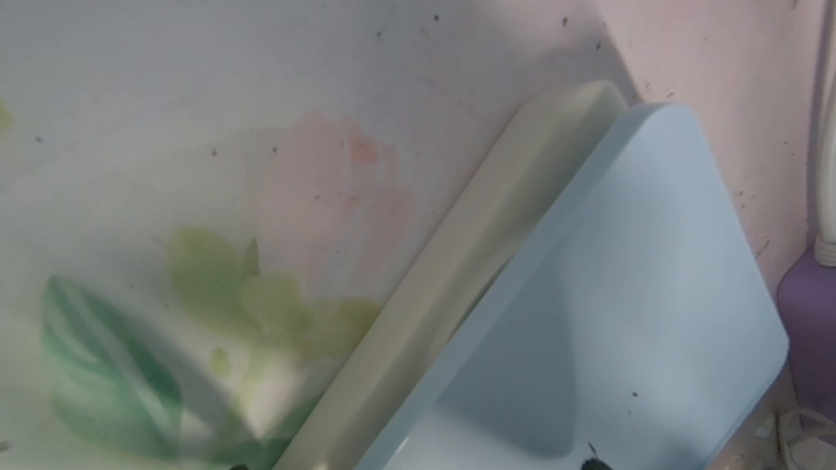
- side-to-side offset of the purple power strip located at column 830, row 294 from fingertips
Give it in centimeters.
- Around 19.6 cm to the right.
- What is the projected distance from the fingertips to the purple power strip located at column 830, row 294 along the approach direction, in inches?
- That'd be 3.2 in.
